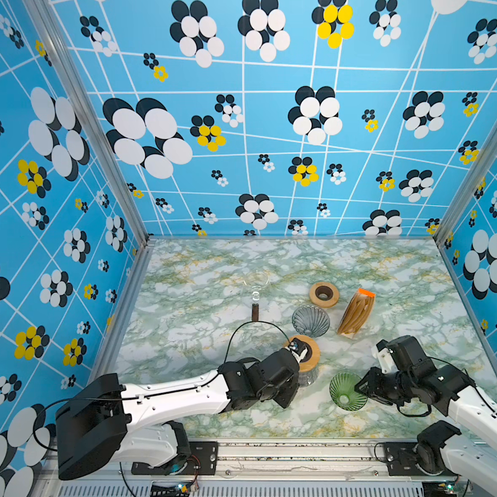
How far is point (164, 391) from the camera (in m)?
0.49
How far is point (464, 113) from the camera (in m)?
0.89
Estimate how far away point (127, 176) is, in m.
1.05
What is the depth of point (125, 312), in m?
1.04
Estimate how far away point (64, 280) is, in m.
0.81
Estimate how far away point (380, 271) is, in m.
1.12
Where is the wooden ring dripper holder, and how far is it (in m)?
(306, 367), 0.794 m
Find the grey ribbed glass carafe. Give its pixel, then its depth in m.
(304, 378), 0.838 m
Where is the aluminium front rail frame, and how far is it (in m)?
(248, 472), 0.740 m
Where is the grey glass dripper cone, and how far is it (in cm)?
(310, 321), 94.9 cm
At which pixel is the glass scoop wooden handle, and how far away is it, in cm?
(255, 308), 94.5 cm
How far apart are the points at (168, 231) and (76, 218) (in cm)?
40.8
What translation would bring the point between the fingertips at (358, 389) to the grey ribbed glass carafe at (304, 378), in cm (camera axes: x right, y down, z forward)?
-13.6, -1.8, 3.1
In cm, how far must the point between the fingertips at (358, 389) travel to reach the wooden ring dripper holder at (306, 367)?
15.2
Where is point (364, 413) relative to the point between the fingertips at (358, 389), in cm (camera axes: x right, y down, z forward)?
2.1, 7.0, 1.6
